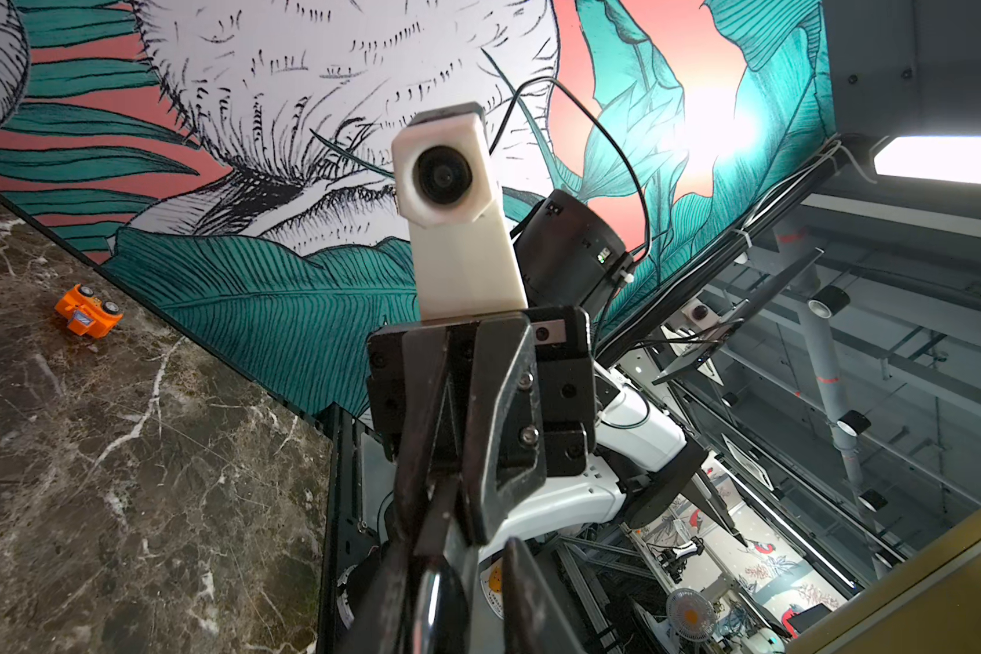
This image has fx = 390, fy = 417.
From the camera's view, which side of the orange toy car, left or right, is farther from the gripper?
Left
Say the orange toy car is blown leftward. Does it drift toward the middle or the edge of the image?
The edge
